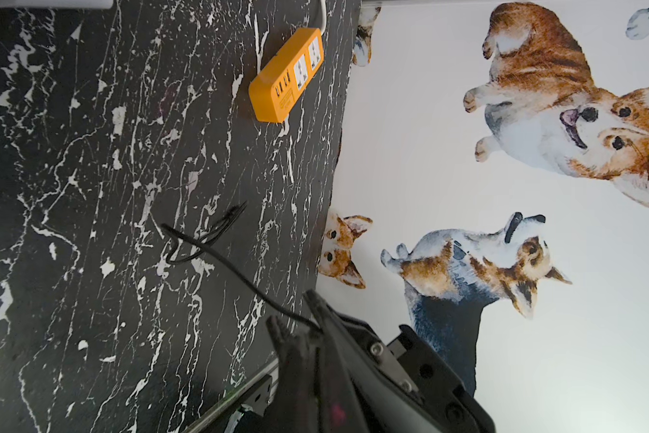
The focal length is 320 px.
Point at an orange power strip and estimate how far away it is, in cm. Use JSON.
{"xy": [277, 88], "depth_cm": 37.8}
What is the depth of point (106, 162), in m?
0.231
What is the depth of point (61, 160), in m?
0.204
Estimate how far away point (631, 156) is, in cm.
57.1
